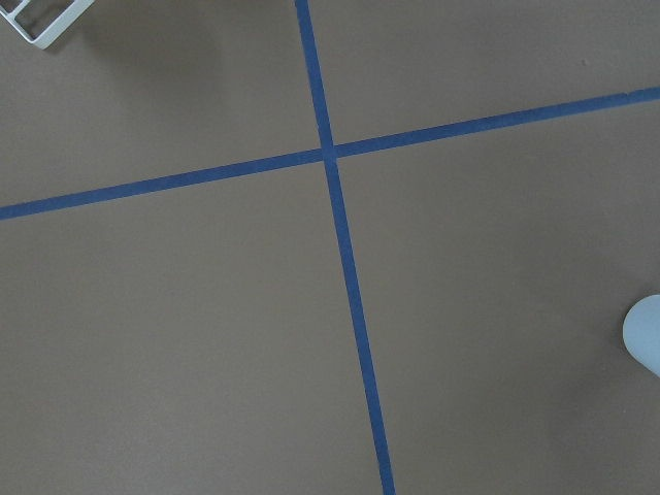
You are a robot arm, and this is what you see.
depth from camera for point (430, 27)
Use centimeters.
36.6

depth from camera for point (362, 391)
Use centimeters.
38.6

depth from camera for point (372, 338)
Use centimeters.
38.3

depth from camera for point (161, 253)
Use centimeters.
38.1

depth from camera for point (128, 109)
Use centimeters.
37.3

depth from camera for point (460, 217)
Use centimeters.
37.6

